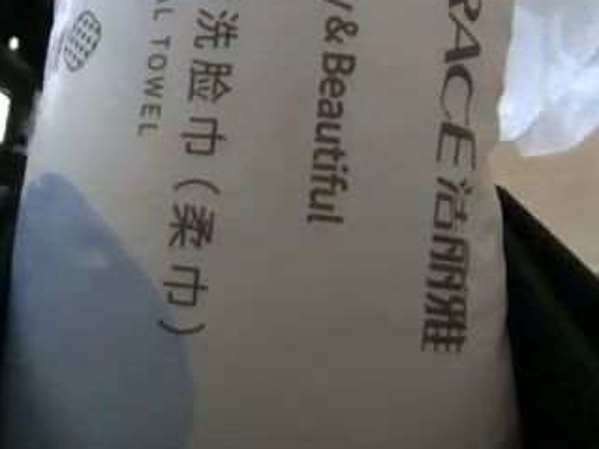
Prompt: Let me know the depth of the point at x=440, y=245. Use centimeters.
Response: 8.5 centimeters

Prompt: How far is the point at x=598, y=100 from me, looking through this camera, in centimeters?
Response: 42.9 centimeters

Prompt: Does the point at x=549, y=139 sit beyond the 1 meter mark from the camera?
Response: no

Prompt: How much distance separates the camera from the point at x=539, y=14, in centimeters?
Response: 38.5 centimeters

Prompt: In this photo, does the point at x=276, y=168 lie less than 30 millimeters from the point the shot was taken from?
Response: no

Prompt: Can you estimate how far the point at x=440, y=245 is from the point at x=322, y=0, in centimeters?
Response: 3.6 centimeters

